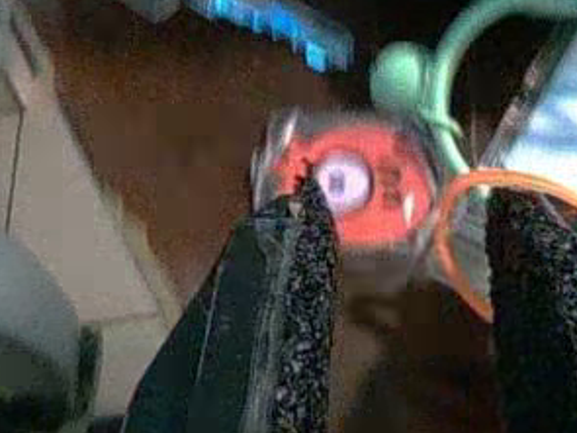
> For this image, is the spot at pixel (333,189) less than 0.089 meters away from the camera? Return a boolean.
False
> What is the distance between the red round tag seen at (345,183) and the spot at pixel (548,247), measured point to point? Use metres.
Around 0.056 meters
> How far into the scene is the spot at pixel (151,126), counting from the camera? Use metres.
Around 0.149 meters
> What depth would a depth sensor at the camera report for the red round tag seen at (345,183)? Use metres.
Around 0.140 meters
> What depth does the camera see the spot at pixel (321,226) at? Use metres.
Around 0.099 meters
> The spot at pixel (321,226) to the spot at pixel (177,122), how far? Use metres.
Around 0.059 meters
